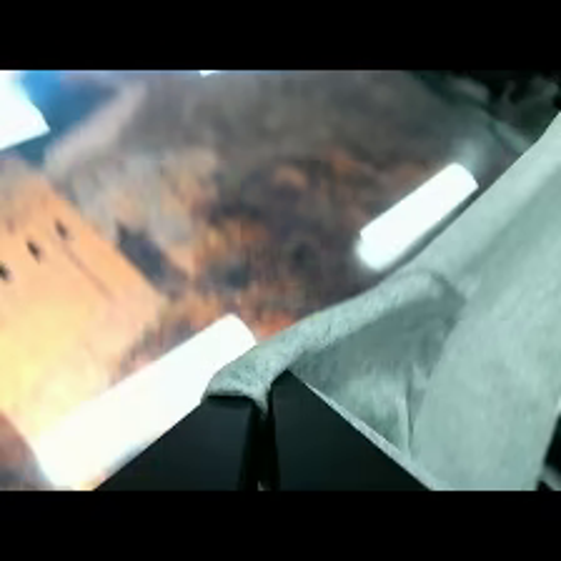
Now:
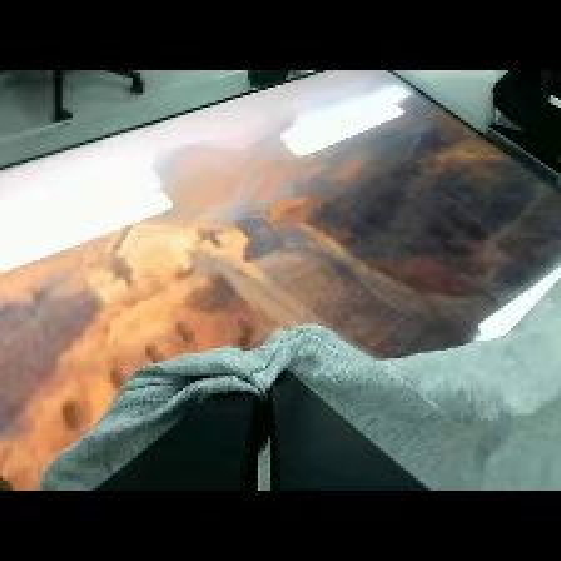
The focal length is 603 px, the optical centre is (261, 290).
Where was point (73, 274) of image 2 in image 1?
out of view
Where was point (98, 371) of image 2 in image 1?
out of view
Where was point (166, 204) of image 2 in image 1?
[40, 120]
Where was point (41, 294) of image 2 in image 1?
out of view
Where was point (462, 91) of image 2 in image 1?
out of view
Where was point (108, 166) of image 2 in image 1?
out of view
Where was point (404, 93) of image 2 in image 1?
out of view
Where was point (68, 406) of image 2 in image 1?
out of view
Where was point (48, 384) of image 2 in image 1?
out of view
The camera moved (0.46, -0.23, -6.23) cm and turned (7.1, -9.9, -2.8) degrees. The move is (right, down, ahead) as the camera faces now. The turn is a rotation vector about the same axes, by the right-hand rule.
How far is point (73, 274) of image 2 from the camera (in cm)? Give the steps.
Same point in image 1: out of view, so can't triangulate
Depth by eye ≈ 87.4 cm
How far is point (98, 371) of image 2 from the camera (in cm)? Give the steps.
Same point in image 1: out of view, so can't triangulate
Depth by eye ≈ 78.1 cm
